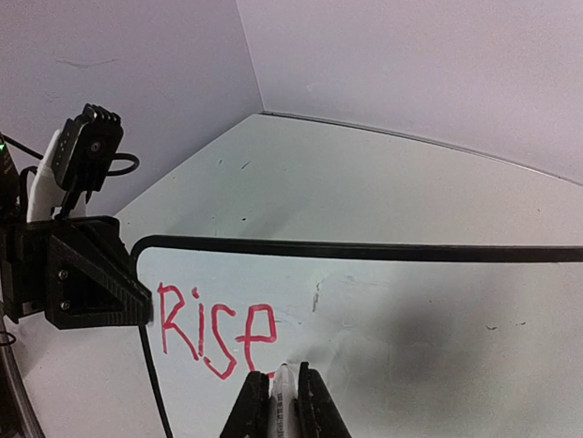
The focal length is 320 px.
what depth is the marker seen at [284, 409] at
74mm
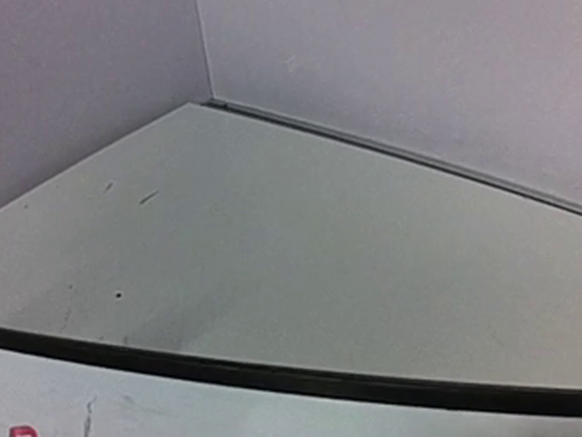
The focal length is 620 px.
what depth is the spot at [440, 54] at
579mm
